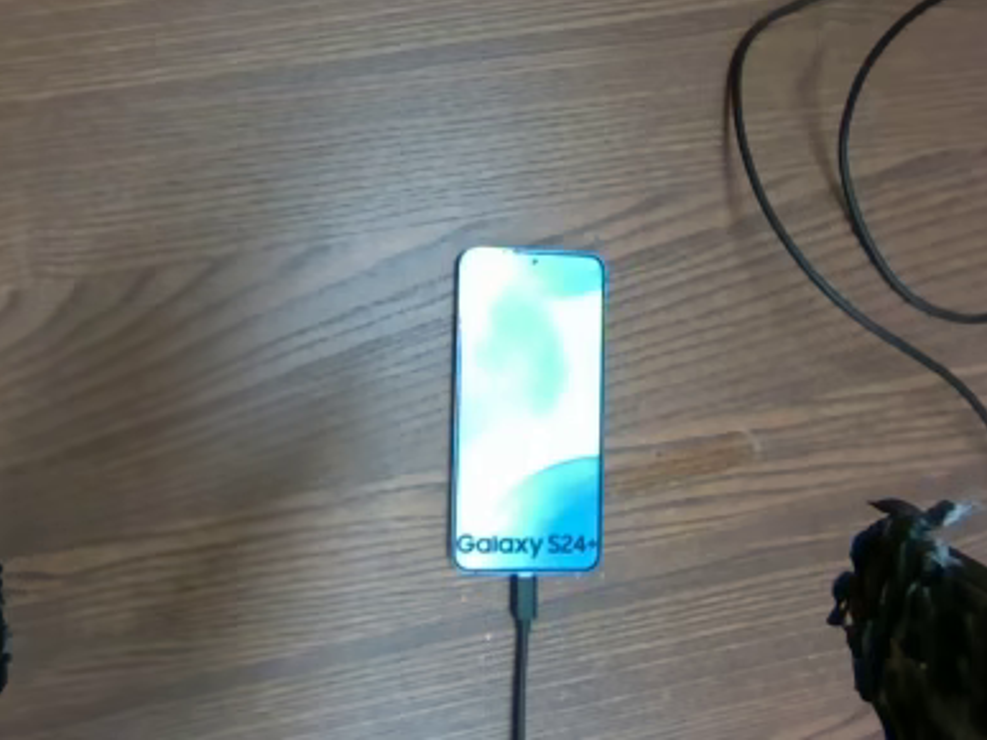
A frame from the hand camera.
**Question:** Should the TCP slide left or right to align with the phone?
**Answer:** right

**Question:** Robot self-check: advance 0.1 metres in gripper direction; still short of the phone? Write 1 for yes and 0 for no.
**Answer:** 1

